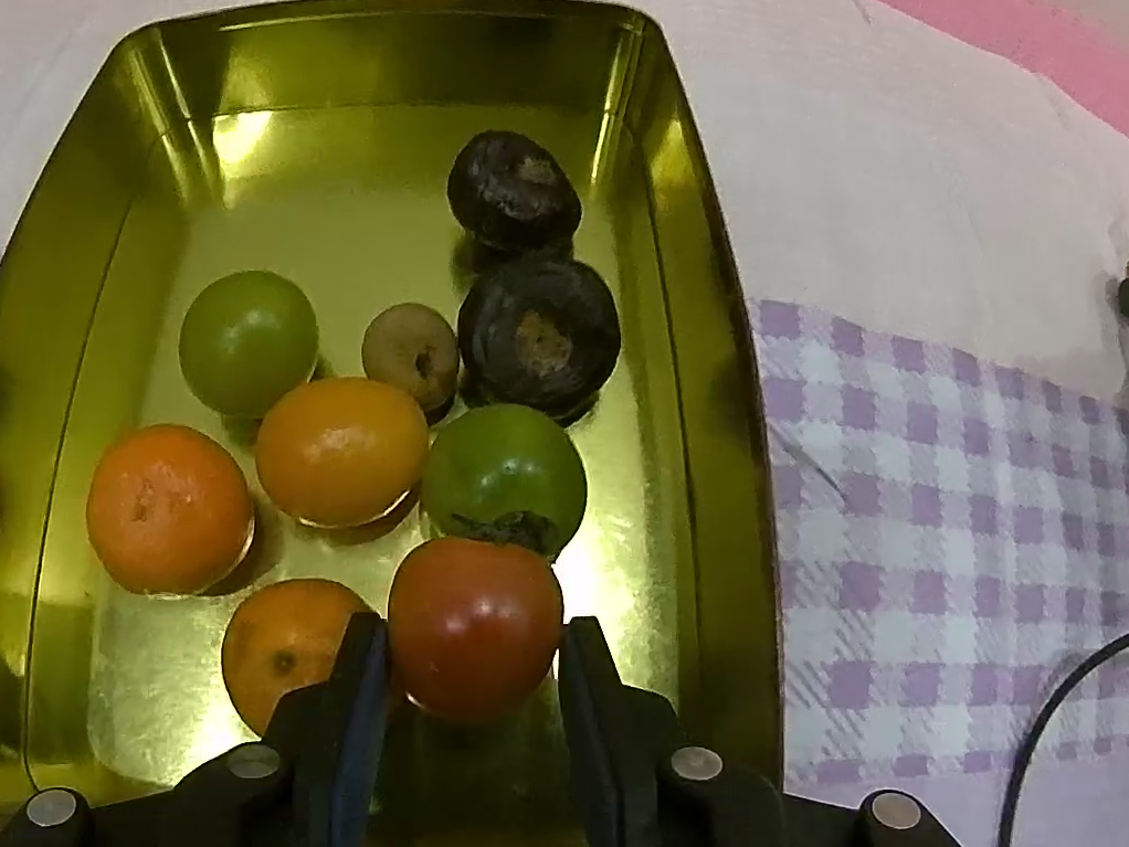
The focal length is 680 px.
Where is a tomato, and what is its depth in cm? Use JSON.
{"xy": [475, 616], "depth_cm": 11.1}
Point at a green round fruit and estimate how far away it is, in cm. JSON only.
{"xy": [248, 342], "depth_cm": 15.1}
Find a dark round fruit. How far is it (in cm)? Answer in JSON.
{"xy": [512, 193], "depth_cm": 17.0}
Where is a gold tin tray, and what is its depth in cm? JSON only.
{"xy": [291, 138], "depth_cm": 21.0}
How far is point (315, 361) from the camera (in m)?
0.165
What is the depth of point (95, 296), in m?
0.182
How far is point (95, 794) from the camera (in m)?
0.138
